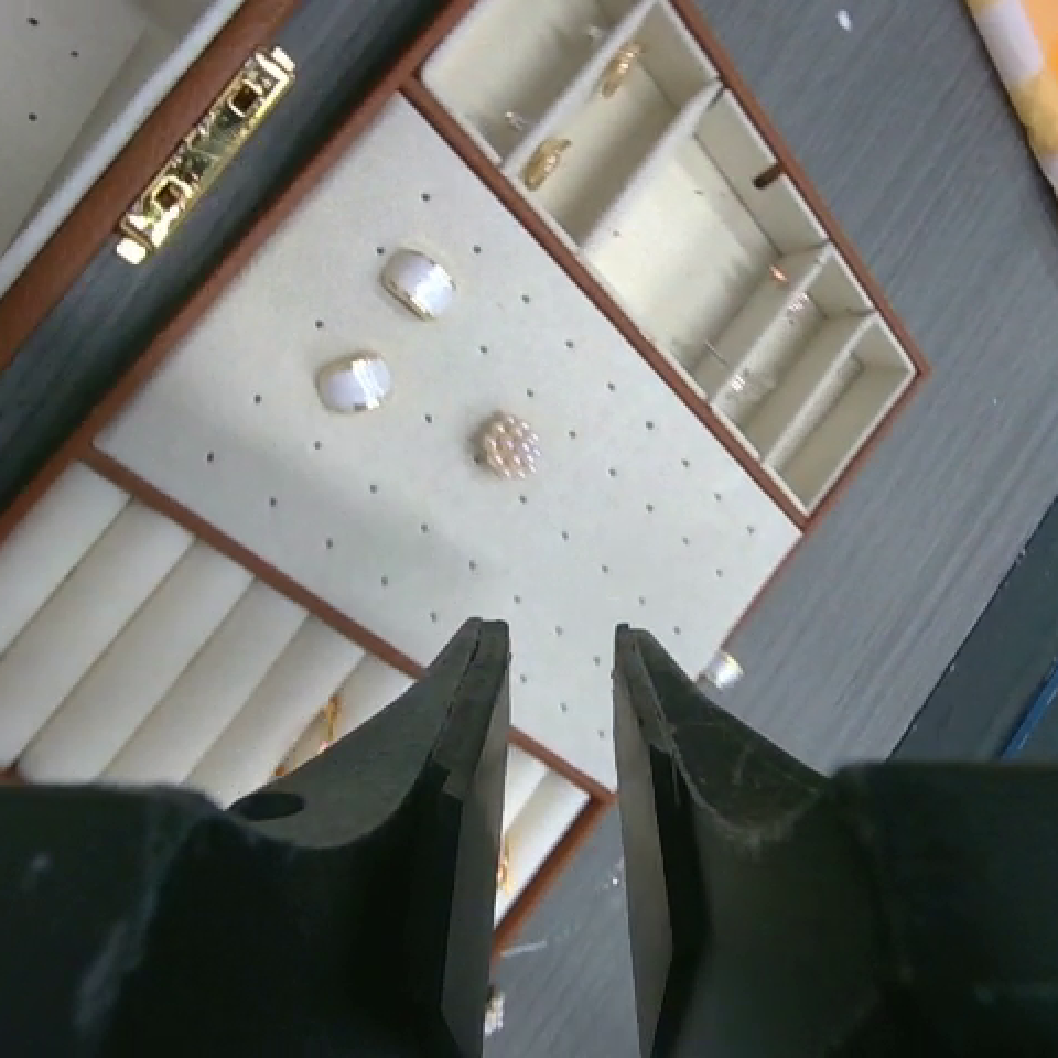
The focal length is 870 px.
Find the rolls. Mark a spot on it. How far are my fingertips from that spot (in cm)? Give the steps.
Where the fingertips would meet: pixel (557, 640), depth ≈ 14.9 cm
Rolls: pixel (133, 640), depth ≈ 16.7 cm
Ahead = object depth − fingertip depth = 16.7 − 14.9 = 1.8 cm
Right of the fingertips ≈ -8.3 cm
Down from the fingertips ≈ 0.2 cm
Straight-line distance = √(ahead² + right² + down²) = √(1.8² + (-8.3)² + 0.2²) = 8.5 cm
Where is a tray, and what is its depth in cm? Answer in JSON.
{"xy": [609, 543], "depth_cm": 21.1}
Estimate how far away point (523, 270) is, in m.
0.184
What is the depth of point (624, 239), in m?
0.215
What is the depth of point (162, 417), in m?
0.159
